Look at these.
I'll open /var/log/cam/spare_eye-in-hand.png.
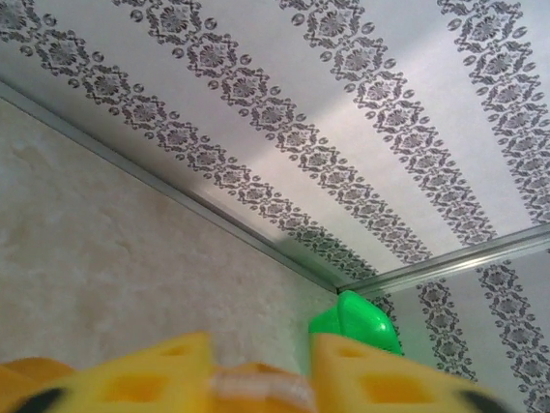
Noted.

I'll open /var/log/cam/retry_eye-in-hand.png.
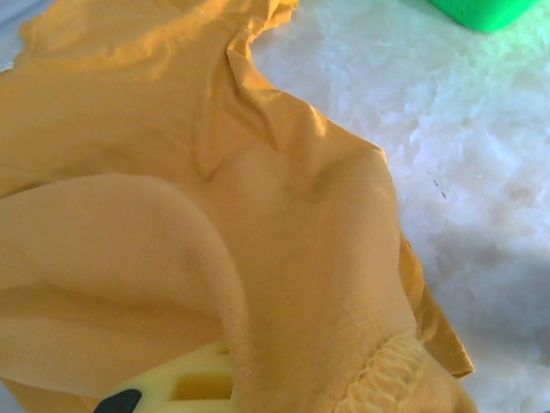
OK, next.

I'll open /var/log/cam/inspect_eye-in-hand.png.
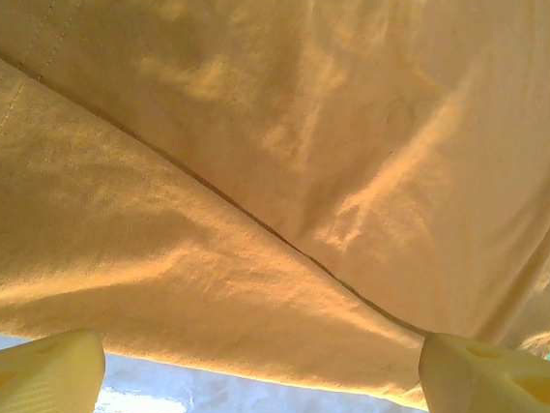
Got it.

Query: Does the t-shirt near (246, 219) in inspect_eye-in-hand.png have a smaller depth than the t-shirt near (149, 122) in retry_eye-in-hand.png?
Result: Yes.
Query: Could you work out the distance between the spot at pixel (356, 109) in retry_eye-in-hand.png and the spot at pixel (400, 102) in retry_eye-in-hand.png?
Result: ~1.8 in.
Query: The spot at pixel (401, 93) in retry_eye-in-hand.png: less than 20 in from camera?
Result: Yes.
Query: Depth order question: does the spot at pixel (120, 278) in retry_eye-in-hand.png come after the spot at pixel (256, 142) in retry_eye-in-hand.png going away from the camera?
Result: No.
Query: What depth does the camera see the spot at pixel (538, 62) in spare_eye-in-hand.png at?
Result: ~19.2 in.
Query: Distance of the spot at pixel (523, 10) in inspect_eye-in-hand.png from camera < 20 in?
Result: Yes.
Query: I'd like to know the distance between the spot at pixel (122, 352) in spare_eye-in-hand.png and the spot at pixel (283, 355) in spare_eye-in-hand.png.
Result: ~12.9 in.
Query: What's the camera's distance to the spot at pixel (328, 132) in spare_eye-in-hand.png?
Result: ~22.4 in.
